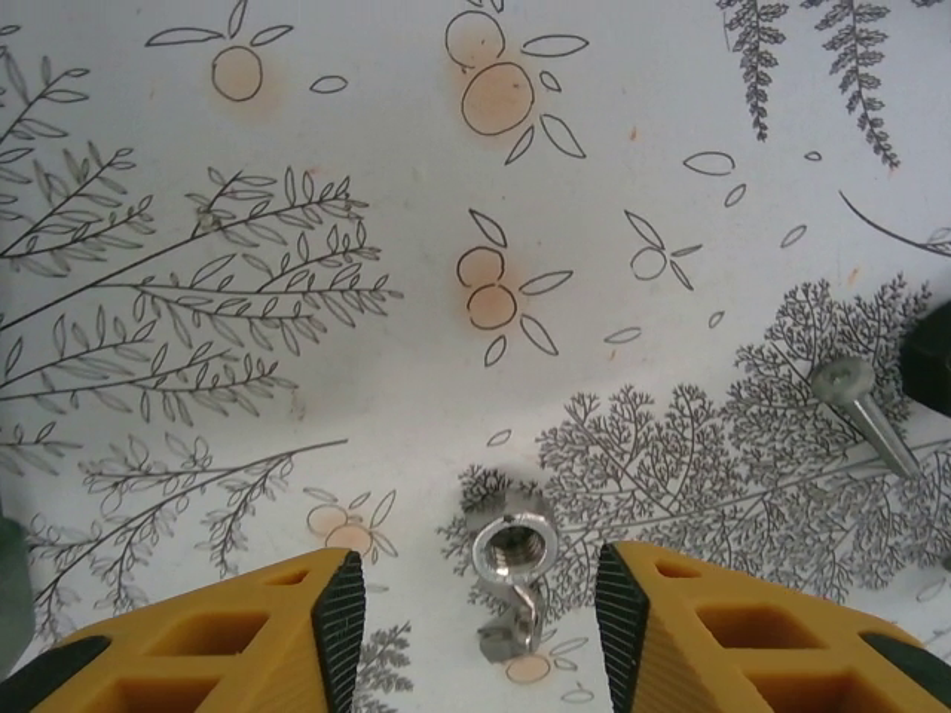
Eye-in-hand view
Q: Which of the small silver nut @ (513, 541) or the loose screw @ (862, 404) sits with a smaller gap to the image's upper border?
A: the loose screw
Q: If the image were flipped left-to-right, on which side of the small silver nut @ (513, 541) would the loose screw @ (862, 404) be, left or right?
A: left
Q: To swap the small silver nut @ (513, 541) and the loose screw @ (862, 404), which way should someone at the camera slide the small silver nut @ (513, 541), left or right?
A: right
